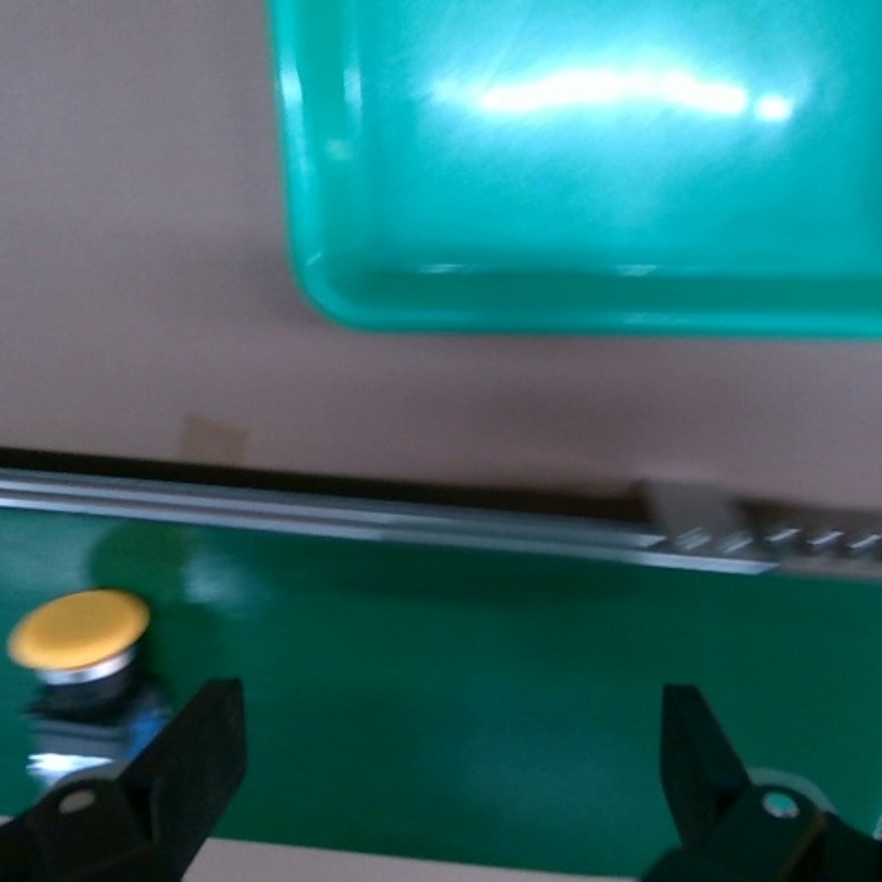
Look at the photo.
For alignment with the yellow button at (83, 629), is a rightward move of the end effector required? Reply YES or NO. NO
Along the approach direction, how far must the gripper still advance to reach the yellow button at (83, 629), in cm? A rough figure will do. 9cm
